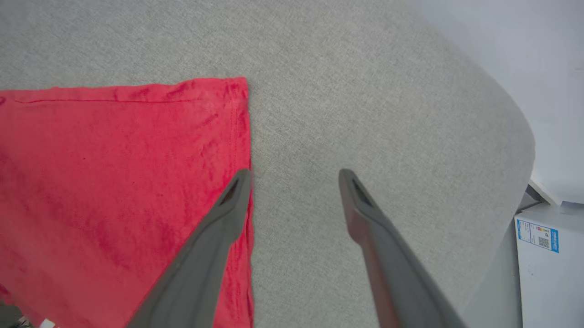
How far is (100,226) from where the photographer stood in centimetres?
18.6

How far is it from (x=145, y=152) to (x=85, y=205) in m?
0.067

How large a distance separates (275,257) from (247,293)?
0.043 m

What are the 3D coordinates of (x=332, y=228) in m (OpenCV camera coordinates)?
(0.043, 0.069, 0.224)

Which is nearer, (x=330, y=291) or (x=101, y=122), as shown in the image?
(x=101, y=122)

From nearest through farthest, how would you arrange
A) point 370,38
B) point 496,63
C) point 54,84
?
point 54,84 < point 370,38 < point 496,63

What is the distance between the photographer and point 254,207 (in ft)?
0.686

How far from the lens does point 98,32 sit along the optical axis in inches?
7.28

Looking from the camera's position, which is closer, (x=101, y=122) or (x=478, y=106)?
(x=101, y=122)

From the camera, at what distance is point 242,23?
8.21 inches

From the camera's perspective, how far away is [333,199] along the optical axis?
224 mm

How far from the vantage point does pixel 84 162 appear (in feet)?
0.601

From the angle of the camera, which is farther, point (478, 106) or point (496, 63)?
point (496, 63)

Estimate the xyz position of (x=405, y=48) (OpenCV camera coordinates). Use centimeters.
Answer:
(13.0, -12.6, 24.7)

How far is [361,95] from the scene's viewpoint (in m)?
0.230

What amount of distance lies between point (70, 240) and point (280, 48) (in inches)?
9.97

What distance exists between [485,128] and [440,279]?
19.1cm

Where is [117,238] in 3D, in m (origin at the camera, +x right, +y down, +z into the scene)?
(-0.149, 0.068, 0.188)

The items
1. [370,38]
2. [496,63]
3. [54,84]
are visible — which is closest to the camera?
[54,84]

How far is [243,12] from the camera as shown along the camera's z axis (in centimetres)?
20.9

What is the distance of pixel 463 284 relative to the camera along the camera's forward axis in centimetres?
26.5

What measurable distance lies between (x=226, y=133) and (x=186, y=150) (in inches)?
1.49

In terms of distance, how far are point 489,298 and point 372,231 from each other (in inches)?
37.70
